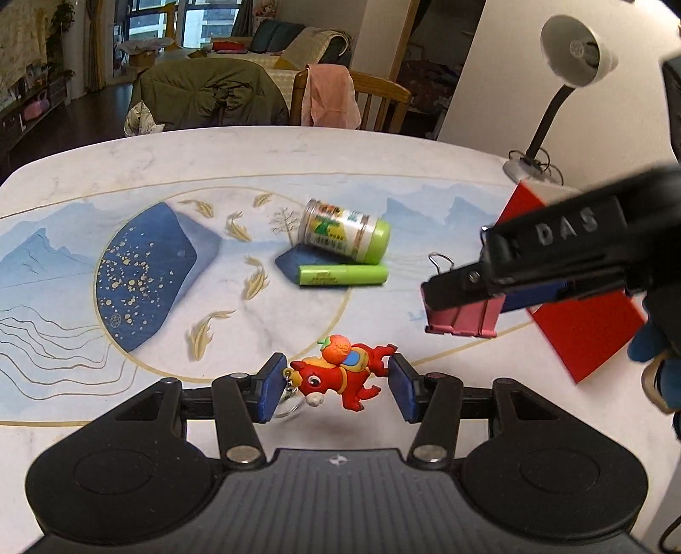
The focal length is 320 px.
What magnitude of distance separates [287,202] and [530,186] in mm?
288

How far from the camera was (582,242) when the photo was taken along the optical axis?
0.069 m

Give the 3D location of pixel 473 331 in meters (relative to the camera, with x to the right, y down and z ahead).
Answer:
(0.079, 0.027, 0.171)

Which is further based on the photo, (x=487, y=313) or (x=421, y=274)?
(x=421, y=274)

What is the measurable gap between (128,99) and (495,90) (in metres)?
3.589

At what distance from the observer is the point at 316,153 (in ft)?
1.522

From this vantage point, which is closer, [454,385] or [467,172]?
[454,385]

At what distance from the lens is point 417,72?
10.577 feet

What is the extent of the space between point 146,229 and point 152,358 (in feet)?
0.500

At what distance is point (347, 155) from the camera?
0.480 m

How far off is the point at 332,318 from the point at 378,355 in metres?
0.119

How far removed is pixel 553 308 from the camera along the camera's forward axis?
0.280 metres

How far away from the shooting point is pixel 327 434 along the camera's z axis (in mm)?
193

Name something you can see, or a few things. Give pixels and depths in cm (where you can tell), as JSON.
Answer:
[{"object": "green coat", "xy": [204, 94], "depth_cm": 91.7}, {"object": "green lid", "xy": [379, 242], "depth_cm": 28.2}, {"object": "desk lamp", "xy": [574, 47]}, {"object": "green tube", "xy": [342, 275], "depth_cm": 27.6}, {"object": "table", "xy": [298, 149], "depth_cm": 45.9}, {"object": "red toy horse keychain", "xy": [340, 375], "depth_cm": 13.6}]

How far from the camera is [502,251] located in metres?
0.090

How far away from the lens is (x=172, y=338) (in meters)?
0.215

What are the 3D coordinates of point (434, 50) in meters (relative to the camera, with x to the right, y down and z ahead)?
(1.422, -3.419, 3.578)

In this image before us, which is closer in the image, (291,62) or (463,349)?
(463,349)
